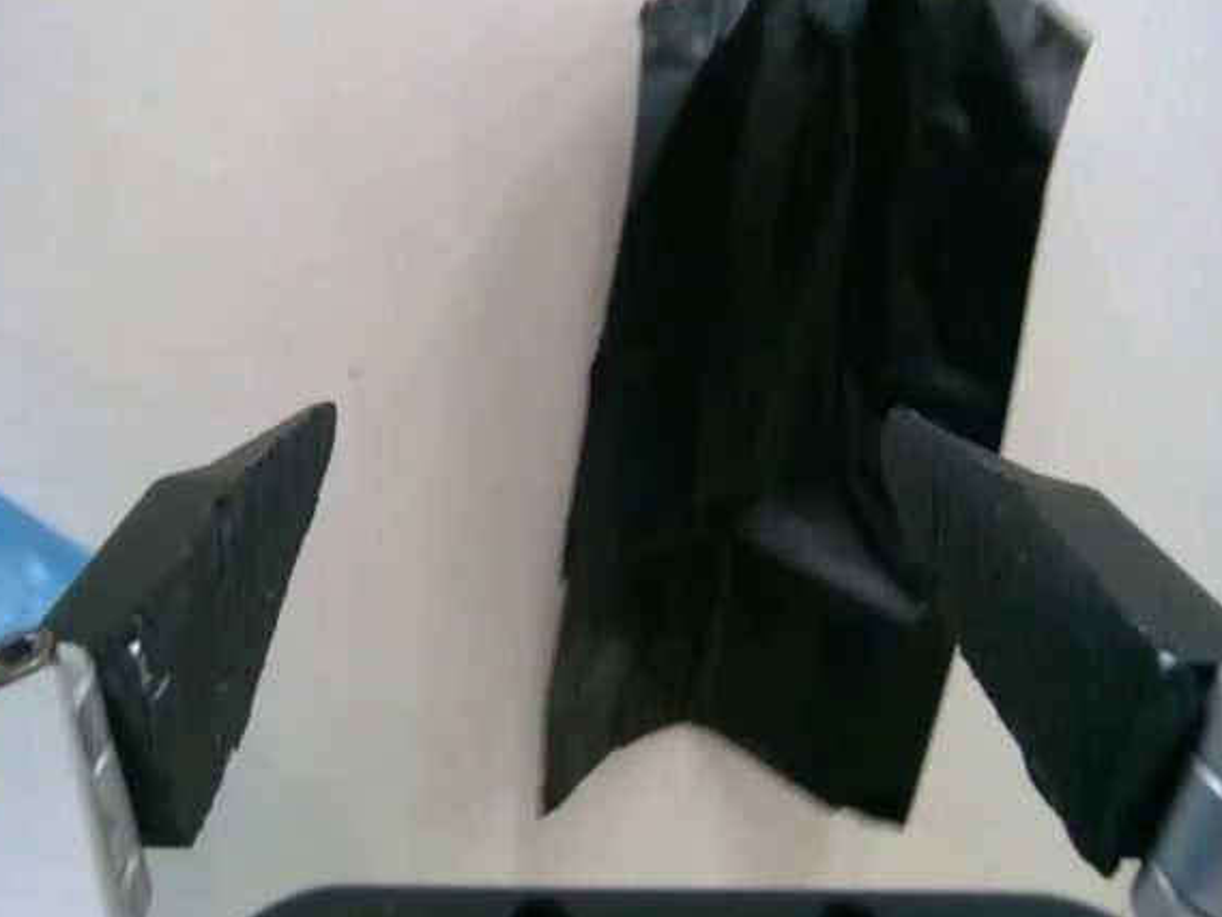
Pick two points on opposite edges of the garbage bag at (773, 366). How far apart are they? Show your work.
Real size: about 24.7 cm
Opposite edges: (601, 341), (1005, 401)
Size in pixels = sqrt((1005 - 601)^2 + (401 - 341)^2) = 408 px
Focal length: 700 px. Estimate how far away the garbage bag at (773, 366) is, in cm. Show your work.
Distance = focal length * real size / size in pixels = 700 * 24.7 / 408 = 42.4 cm
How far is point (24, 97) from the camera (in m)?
0.394
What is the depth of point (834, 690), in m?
0.485
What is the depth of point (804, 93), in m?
0.437
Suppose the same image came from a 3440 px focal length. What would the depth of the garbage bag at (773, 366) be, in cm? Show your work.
Distance = focal length * real size / size in pixels = 3440 * 24.7 / 408 = 208.3 cm
